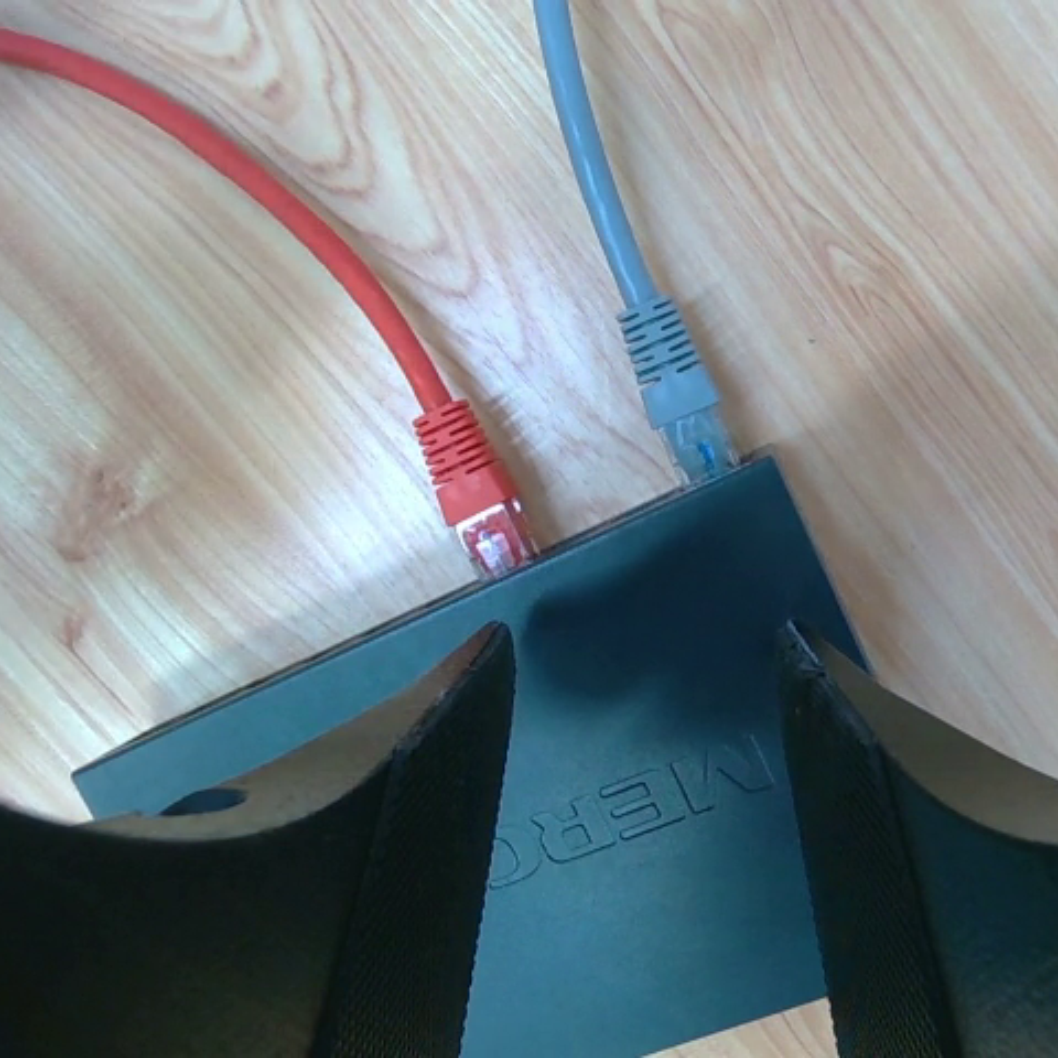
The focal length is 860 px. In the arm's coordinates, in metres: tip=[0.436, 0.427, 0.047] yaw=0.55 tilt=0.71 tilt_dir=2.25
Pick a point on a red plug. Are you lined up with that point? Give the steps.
Red plug: at (477, 494)
Going straight down, the gripper lands at: (648, 634)
Error right in the picture ≈ -0.034 m
Error up in the picture ≈ 0.023 m
Picture right, in the arm's axes = (cos(yaw), sin(yaw)) = (cos(0.55), sin(0.55)) = (0.853, 0.523)
Picture up, in the arm's axes = (-sin(yaw), cos(yaw)) = (-0.523, 0.853)
Move = error right × picture right + error up × picture up = -0.034 × (0.853, 0.523) + 0.023 × (-0.523, 0.853) = (-0.041, 0.002) m
Target = tip + move = (0.436, 0.427) + (-0.041, 0.002) = (0.395, 0.429) m
Length of the move = √((-0.041)² + 0.002²) = 0.041 m
Lined up (within 0.02 m)? 0.041 ≥ 0.02, so no
